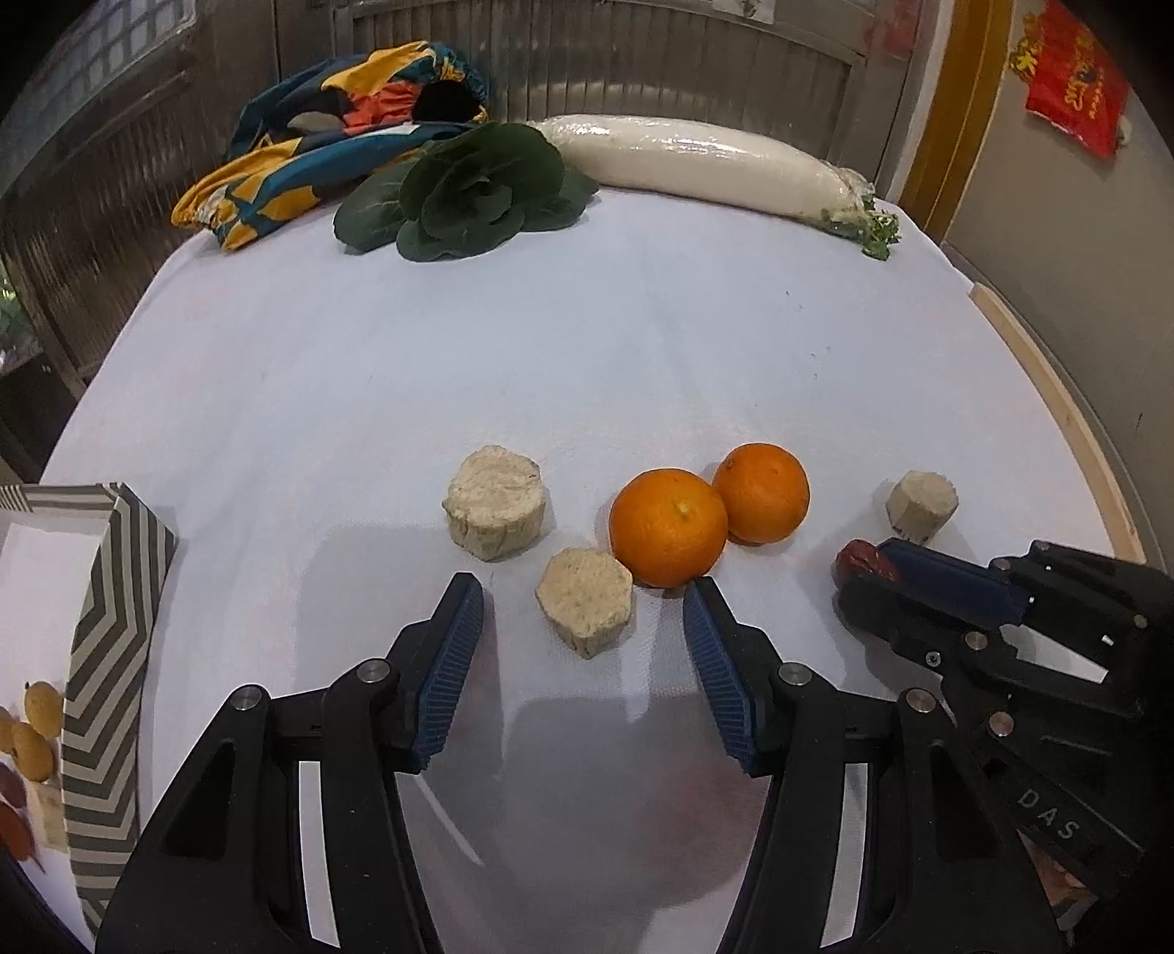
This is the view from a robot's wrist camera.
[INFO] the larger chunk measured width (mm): 30
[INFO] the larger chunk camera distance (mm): 124
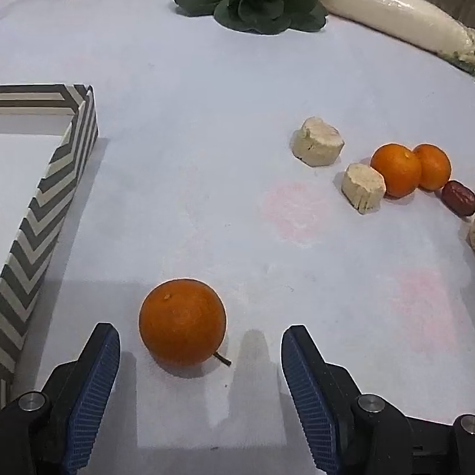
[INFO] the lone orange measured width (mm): 31
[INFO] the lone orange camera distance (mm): 119
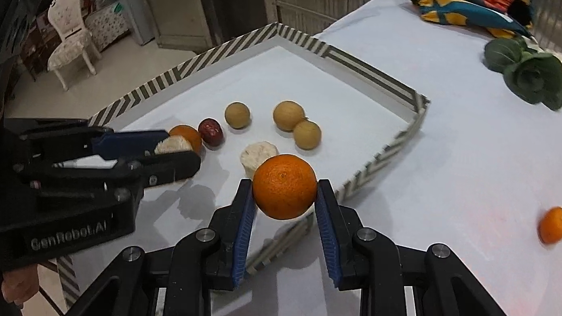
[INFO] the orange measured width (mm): 30
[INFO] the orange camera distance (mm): 108
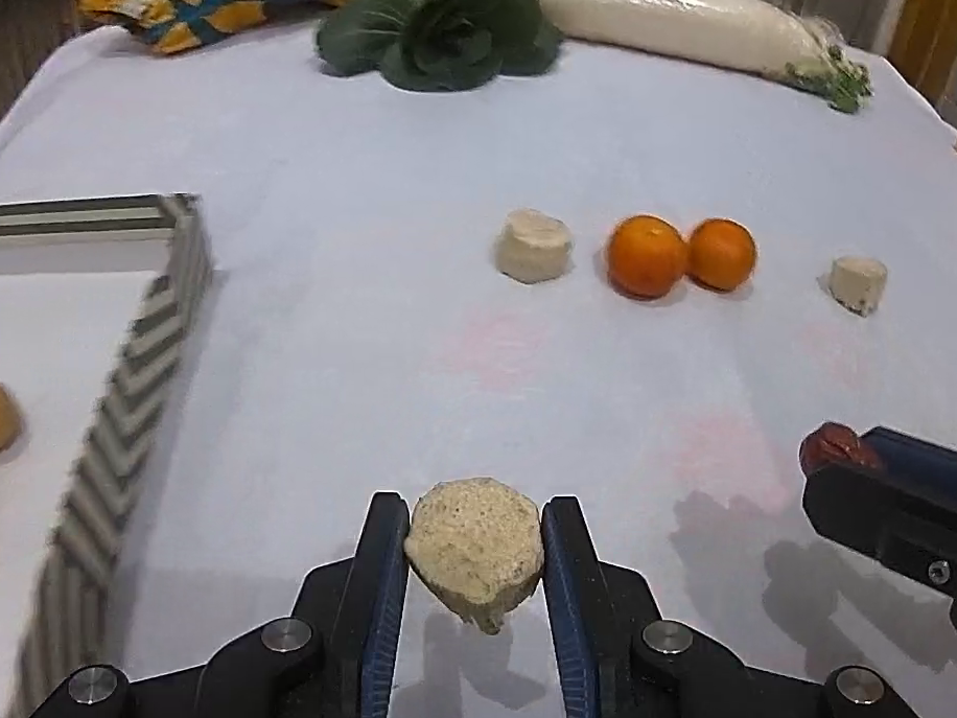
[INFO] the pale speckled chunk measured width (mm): 27
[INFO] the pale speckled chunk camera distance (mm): 108
